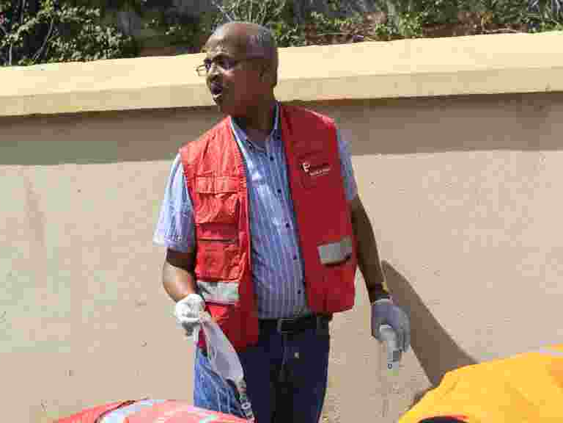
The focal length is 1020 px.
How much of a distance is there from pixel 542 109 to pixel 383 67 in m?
0.60

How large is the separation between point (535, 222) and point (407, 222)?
18.7 inches

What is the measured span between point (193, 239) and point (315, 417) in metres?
0.71

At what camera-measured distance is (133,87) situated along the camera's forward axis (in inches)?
159

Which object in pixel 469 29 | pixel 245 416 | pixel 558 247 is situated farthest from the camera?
pixel 469 29

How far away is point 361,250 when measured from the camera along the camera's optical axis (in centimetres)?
334

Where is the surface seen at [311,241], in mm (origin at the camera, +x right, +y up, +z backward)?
(92, -90, -3103)

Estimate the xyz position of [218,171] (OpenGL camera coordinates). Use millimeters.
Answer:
(-189, 121, -3075)

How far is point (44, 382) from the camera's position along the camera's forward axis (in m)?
4.48

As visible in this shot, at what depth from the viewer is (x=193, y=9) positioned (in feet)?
26.4

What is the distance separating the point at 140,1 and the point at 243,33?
16.8ft

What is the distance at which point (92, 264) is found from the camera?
4307 mm

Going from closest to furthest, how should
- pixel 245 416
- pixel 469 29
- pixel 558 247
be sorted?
pixel 245 416 → pixel 558 247 → pixel 469 29

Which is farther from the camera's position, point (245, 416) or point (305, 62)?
point (305, 62)

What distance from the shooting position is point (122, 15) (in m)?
7.91

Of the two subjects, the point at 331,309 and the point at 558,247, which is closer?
the point at 331,309

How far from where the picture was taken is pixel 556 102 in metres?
3.67

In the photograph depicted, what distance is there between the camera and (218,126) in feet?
10.5

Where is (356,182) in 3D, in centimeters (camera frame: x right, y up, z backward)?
(29, 11, -392)

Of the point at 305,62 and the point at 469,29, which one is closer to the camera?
the point at 305,62

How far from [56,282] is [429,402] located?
2.42m

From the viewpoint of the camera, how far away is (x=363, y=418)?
4181 mm

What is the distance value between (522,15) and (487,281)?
324 centimetres
